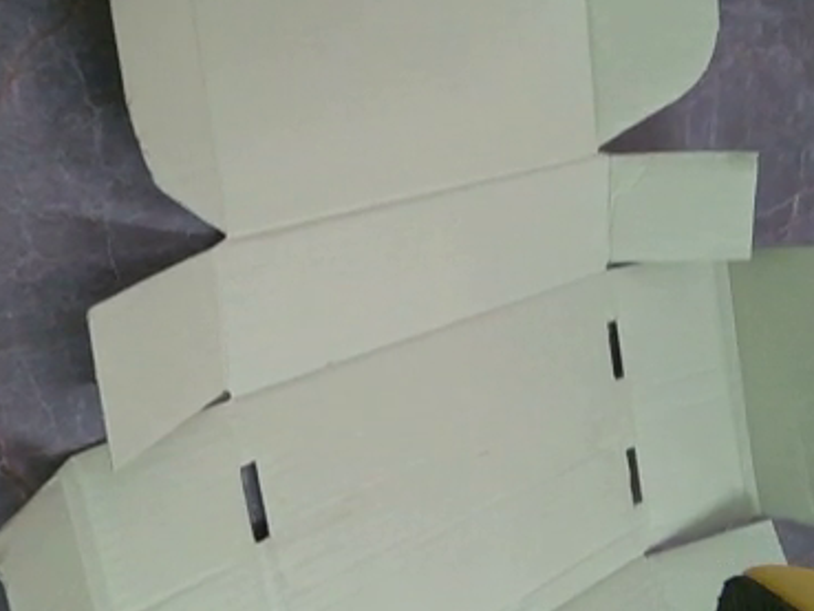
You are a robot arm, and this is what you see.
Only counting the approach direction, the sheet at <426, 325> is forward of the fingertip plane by 14.9 centimeters.
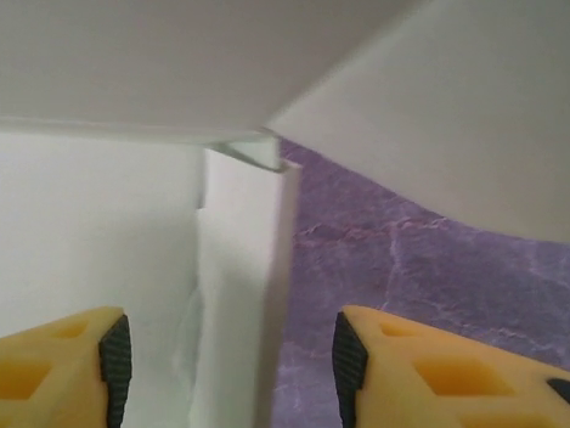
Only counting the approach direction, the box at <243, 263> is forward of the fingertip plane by 1.3 centimeters.
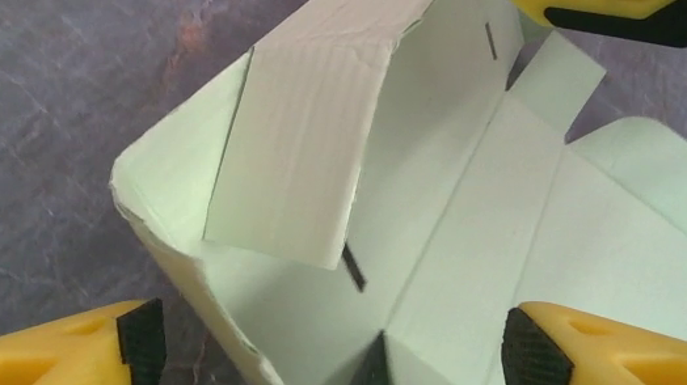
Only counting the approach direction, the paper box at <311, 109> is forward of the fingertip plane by 3.0 centimeters.
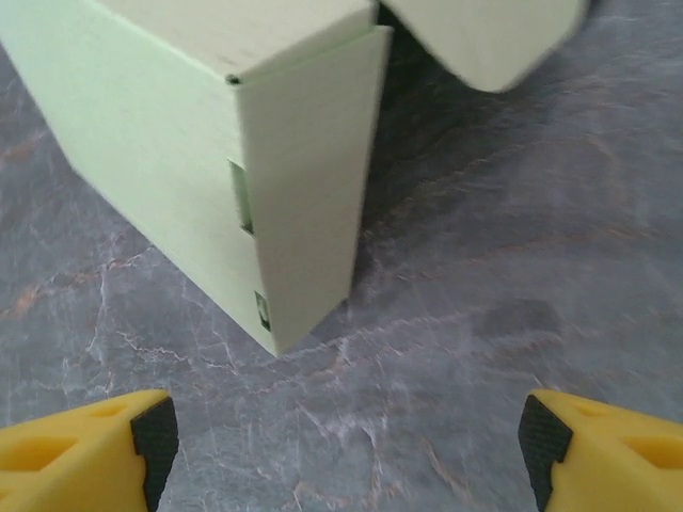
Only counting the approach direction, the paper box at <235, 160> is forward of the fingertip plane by 1.4 centimeters.
